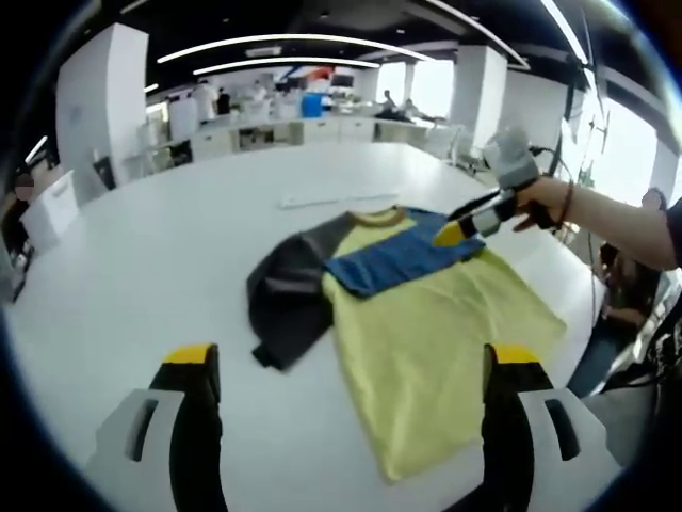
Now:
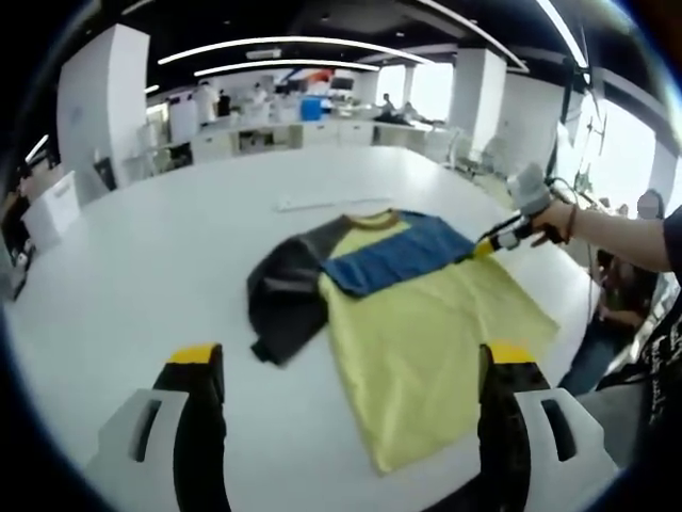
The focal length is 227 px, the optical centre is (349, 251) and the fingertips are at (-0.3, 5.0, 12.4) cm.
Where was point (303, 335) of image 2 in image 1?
[307, 338]
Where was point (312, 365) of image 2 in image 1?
[317, 370]
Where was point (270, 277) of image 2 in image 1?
[271, 278]
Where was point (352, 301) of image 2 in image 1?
[357, 301]
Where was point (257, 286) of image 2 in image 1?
[258, 287]
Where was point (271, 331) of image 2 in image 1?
[273, 334]
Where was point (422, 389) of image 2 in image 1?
[431, 394]
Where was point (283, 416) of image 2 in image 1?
[288, 423]
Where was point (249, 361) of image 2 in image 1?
[251, 366]
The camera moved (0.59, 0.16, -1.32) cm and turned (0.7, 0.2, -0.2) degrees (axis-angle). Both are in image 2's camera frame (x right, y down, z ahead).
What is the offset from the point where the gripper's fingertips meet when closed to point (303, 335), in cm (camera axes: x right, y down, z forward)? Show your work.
Same point in image 1: (307, 338)
Lens distortion: small
Corrected for the turn = (307, 338) rotated by (-0.7, -0.2, 0.2) degrees = (306, 341)
Disparity in y = 341 − 335 = 6 px, too small to triangulate
Depth by eye ≈ 25.1 cm
Right of the camera ≈ -5.5 cm
Down from the camera ≈ 9.9 cm
From the fingertips = (right, down, depth) − fingertips = (-5.5, 9.9, 25.1) − (-0.3, 5.0, 12.4) = (-5.2, 4.9, 12.7) cm
If I closed now, would that point be between the fingertips? no
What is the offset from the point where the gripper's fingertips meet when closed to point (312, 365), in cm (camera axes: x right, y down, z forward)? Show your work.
Same point in image 1: (317, 370)
Lens distortion: too large to triangulate
Depth by eye ≈ 22.7 cm
Right of the camera ≈ -4.1 cm
Down from the camera ≈ 12.7 cm
From the fingertips = (right, down, depth) − fingertips = (-4.1, 12.7, 22.7) − (-0.3, 5.0, 12.4) = (-3.8, 7.7, 10.3) cm
If I closed now, would that point be between the fingertips? no
